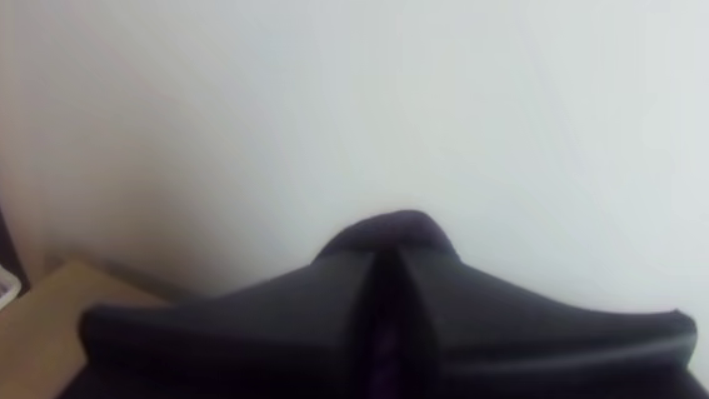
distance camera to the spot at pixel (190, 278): 34.6 inches
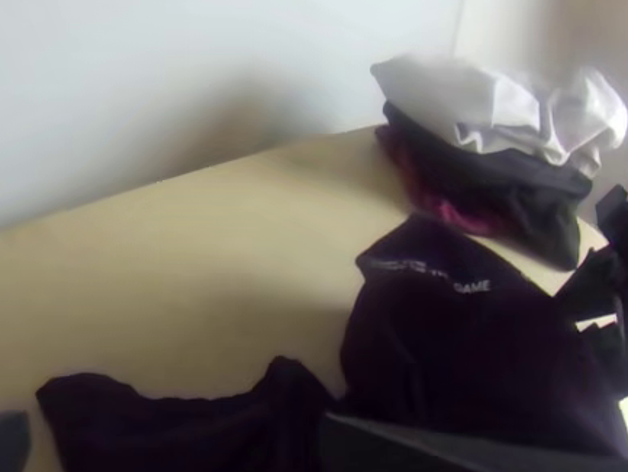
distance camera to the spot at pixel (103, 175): 22.4 inches
